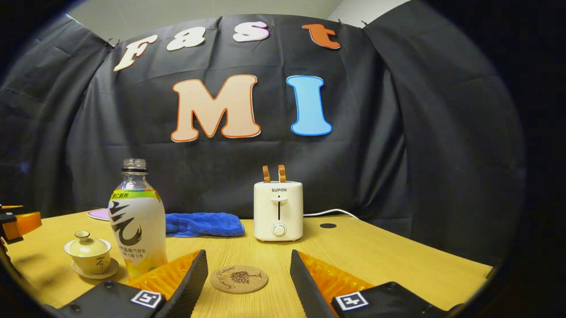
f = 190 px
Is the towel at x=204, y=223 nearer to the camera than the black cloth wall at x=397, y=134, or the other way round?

towel

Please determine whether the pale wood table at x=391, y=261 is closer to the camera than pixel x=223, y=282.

No.

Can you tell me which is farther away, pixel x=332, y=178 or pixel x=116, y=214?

pixel x=332, y=178

